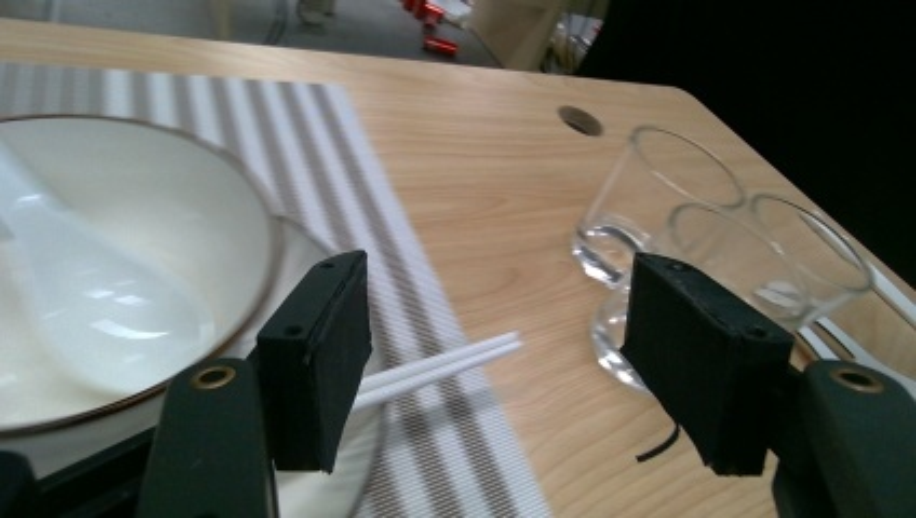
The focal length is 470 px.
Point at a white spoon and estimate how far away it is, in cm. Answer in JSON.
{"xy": [122, 318], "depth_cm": 15.5}
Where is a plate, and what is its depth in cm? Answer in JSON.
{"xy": [156, 188], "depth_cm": 16.1}
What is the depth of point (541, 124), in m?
0.427
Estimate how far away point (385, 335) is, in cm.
22.9
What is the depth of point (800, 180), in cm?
107.5
